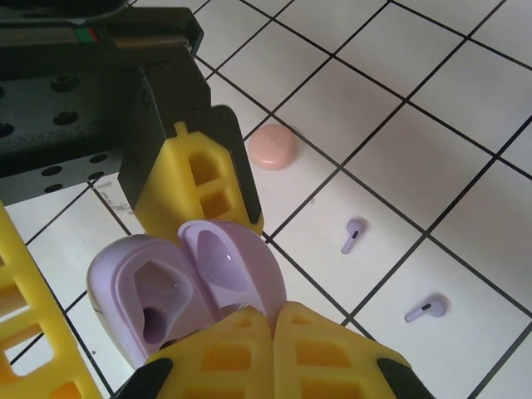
Taking the open lid as the reference, is the pink round disc farther or closer from the camera's point of view?
Answer:
farther
Considering only vertical motion in the image, which direction moves the gripper toward the open lid?
Answer:
up
Is the gripper's alignment error with respect to the pink round disc at most 0.013 metres?
Answer:
Nope
would moving the open lid left put more distance between it and the gripper?
Answer:
Yep
